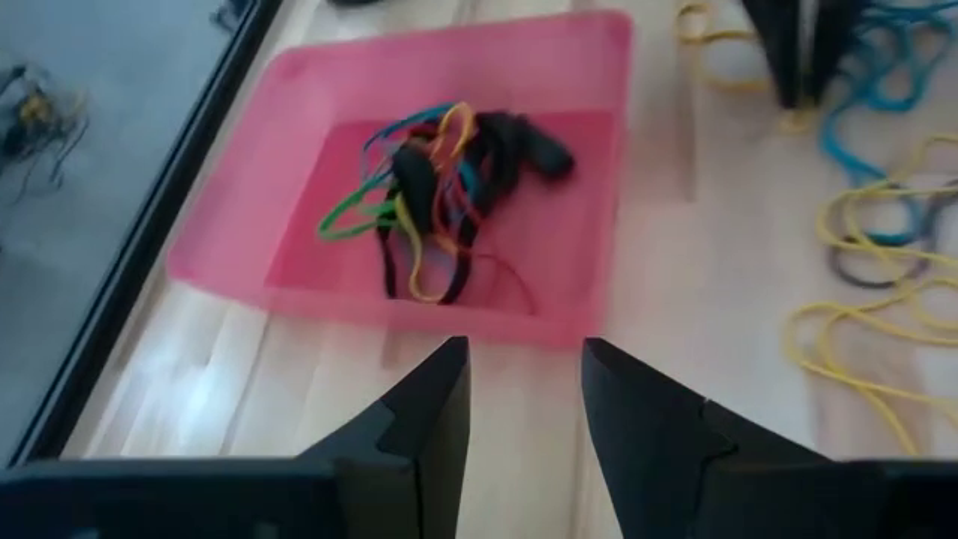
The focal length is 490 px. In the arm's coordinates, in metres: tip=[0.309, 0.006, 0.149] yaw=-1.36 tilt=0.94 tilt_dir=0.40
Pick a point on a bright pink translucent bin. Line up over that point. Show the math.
Bright pink translucent bin: at (541, 68)
Spot straight below the gripper: (585, 472)
Gap right in the picture ≈ 0.003 m
Gap up in the picture ≈ 0.236 m
Picture right, in the arm's axes = (cos(yaw), sin(yaw)) = (cos(-1.36), sin(-1.36)) = (0.209, -0.978)
Picture up, in the arm's axes = (-sin(yaw), cos(yaw)) = (0.978, 0.209)
Move = gap right × picture right + gap up × picture up = 0.003 × (0.209, -0.978) + 0.236 × (0.978, 0.209) = (0.231, 0.046) m
Target = tip + move = (0.309, 0.006) + (0.231, 0.046) = (0.540, 0.052) m
Length of the move = √(0.231² + 0.046²) = 0.236 m
Lined up already (within 0.02 m)? 0.236 ≥ 0.02, so no
